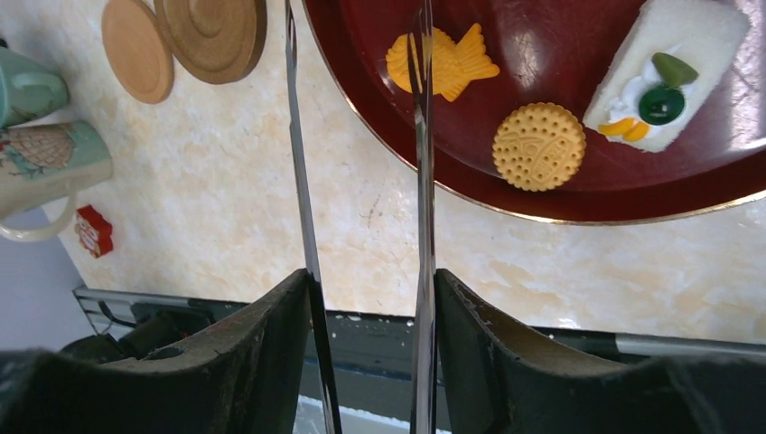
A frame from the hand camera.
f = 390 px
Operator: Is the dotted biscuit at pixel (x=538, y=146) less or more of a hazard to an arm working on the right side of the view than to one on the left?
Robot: more
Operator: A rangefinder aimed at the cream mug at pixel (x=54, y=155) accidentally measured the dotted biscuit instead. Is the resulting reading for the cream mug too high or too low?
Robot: too low
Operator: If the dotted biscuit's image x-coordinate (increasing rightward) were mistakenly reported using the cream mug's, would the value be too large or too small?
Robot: too small
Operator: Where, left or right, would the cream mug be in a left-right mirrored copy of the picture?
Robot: right
